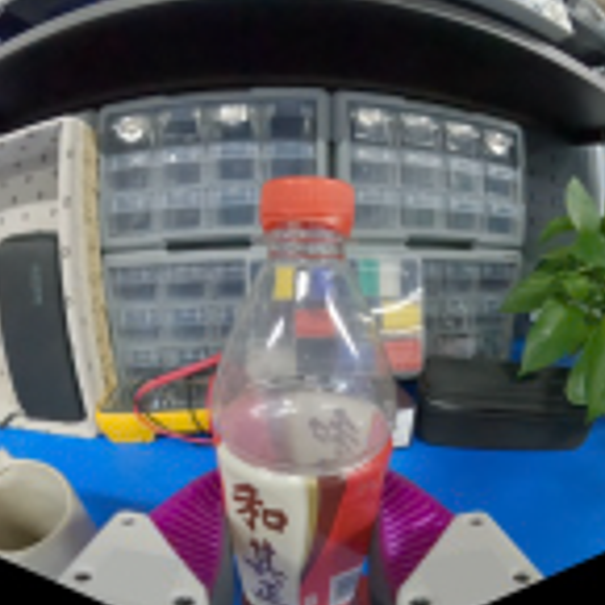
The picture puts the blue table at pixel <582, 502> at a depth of 216mm.
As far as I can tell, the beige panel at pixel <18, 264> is 290mm from the camera.
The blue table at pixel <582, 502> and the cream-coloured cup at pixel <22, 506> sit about 440mm from each other.
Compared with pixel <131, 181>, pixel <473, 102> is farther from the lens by 126mm.
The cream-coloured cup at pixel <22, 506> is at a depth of 140mm.
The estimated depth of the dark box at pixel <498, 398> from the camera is 307mm.
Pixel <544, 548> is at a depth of 181mm.
